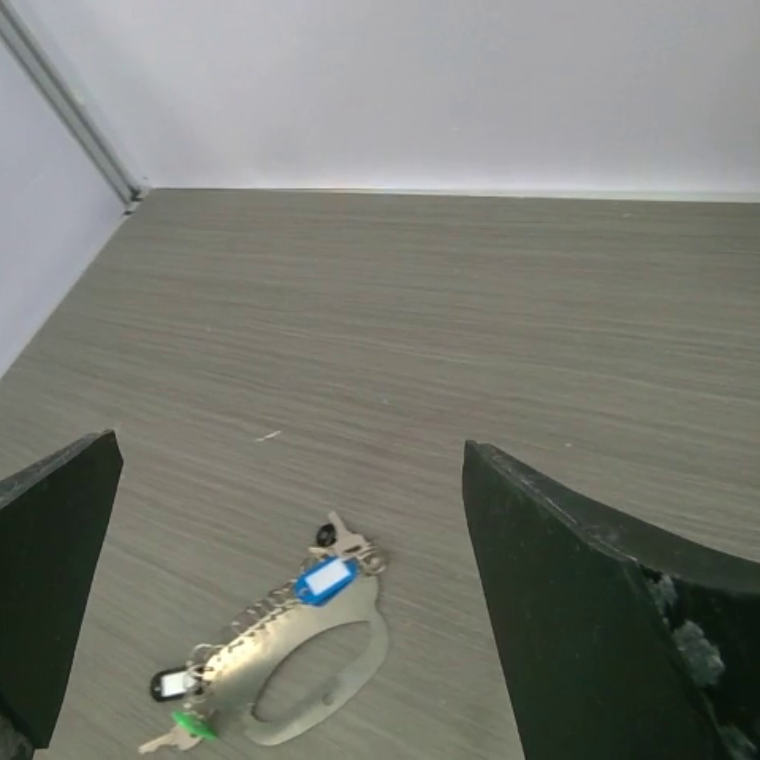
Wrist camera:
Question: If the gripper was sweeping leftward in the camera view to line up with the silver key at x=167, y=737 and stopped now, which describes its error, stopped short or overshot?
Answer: Stopped short.

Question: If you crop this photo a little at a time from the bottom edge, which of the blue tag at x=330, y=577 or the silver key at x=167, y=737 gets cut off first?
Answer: The silver key.

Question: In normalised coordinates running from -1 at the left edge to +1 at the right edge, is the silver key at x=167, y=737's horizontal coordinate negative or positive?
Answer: Negative.

